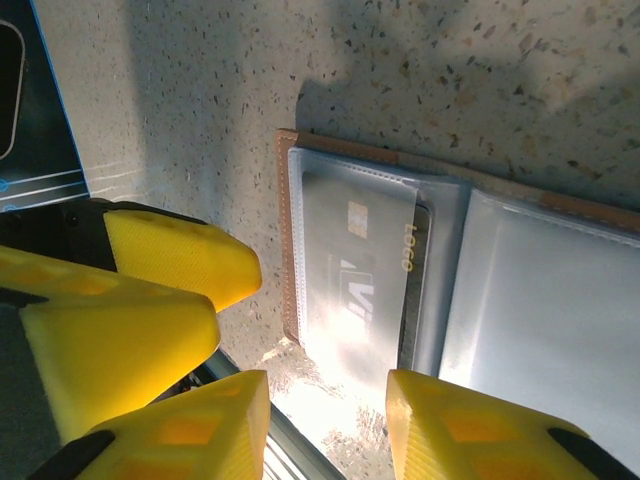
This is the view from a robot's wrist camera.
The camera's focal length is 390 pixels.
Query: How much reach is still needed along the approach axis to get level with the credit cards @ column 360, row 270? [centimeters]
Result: The credit cards @ column 360, row 270: 4.8 cm.
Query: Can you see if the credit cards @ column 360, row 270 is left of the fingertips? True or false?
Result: false
